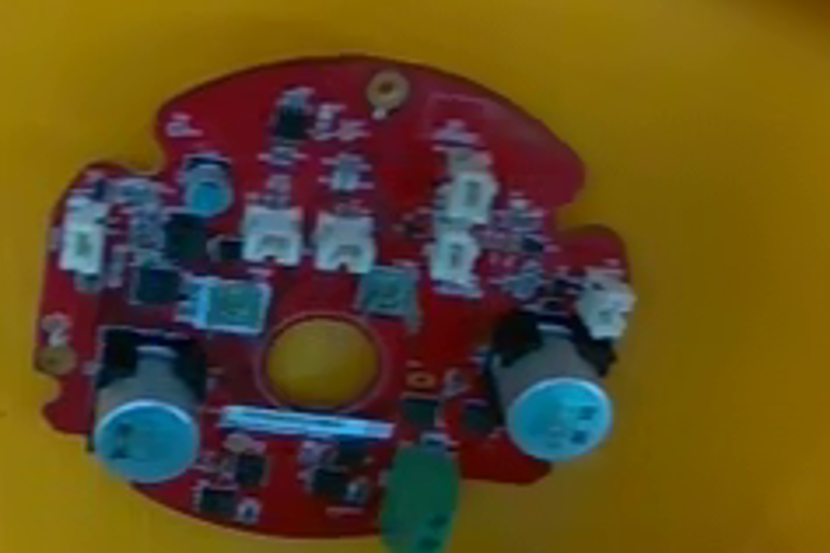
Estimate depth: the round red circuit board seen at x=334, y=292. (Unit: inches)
Around 8.4 inches.
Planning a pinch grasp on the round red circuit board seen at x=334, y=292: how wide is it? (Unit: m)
My estimate is 0.089 meters.
